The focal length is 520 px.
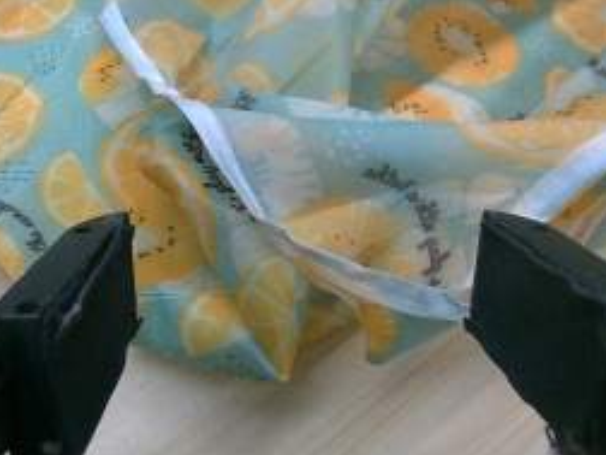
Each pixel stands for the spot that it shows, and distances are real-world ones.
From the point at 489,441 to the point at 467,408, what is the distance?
0.010 m

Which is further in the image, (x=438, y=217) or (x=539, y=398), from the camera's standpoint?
(x=438, y=217)

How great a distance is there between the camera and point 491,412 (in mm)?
162

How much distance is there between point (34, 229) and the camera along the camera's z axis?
0.550 ft

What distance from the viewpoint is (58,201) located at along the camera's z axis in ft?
0.574

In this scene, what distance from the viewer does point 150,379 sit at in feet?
0.523

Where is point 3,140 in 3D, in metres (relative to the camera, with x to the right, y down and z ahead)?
(-0.109, -0.032, 0.181)

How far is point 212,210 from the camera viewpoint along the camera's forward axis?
147 millimetres

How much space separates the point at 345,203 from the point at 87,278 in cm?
8.1

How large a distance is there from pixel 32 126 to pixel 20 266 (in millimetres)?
56

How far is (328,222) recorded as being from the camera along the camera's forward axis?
0.468ft

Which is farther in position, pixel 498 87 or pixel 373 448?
pixel 498 87

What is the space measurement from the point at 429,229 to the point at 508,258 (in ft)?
0.197

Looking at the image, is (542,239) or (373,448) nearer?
(542,239)

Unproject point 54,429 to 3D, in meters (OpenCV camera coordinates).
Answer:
(-0.032, 0.026, 0.066)

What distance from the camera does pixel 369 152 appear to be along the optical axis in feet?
0.462

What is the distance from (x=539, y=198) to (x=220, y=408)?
10.9cm

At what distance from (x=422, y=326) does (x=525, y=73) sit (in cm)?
13.4

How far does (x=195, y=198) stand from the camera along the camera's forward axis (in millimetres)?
149

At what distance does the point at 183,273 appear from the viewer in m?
0.164

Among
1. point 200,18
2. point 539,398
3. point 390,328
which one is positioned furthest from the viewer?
point 200,18

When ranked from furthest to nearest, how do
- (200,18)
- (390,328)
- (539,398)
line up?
(200,18)
(390,328)
(539,398)

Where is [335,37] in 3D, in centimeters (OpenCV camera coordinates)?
(1.1, -6.3, 17.3)
